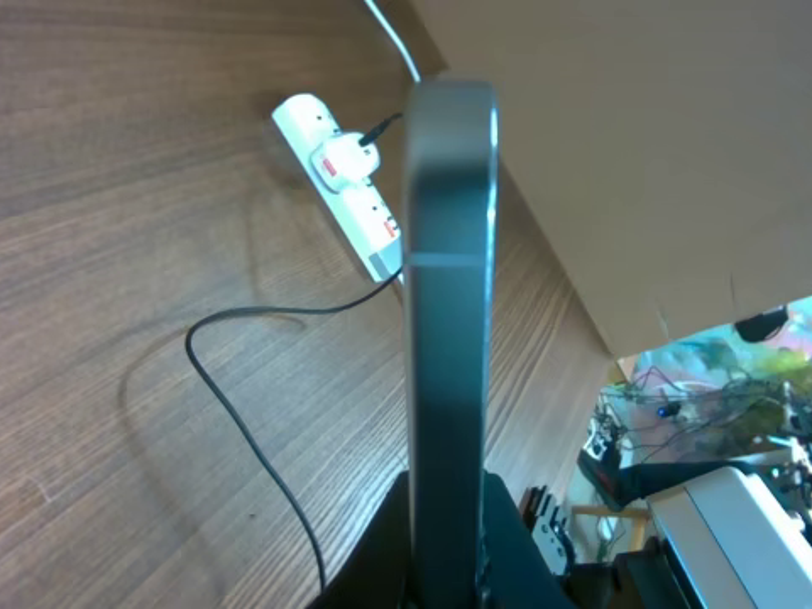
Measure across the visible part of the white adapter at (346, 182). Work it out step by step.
Actual size ~ 6.6 cm
Opposite edges: (323, 197), (378, 163)
Size in pixels = sqrt((378 - 323)**2 + (197 - 163)**2) = 65 px
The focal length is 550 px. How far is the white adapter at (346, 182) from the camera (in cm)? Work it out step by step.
Distance from the camera = focal length * actual size / size in pixels = 550 * 6.6 / 65 = 55.8 cm
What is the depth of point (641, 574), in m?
0.18
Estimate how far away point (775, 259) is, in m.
0.79
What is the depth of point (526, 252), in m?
0.86
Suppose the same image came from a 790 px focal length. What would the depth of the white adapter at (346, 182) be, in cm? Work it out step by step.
Distance from the camera = focal length * actual size / size in pixels = 790 * 6.6 / 65 = 80.2 cm
